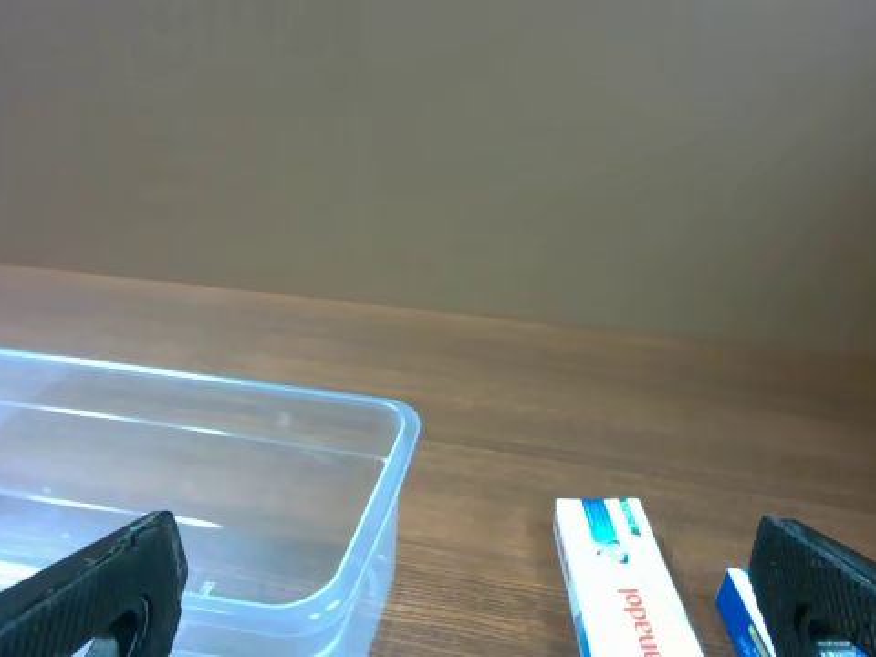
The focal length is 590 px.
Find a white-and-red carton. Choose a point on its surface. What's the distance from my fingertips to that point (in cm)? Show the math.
Where the fingertips would meet: pixel (482, 543), depth ≈ 9.5 cm
White-and-red carton: pixel (625, 584), depth ≈ 30.0 cm
Forward = object depth - fingertip depth = 30.0 - 9.5 = 20.5 cm
Right of the fingertips ≈ 7.2 cm
Down from the fingertips ≈ 9.6 cm
Straight-line distance = sqrt(forward^2 + right^2 + down^2) = sqrt(20.5^2 + 7.2^2 + 9.6^2) = 23.8 cm
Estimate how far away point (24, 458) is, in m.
0.341
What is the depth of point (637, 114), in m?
0.535
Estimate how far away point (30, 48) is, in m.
0.578
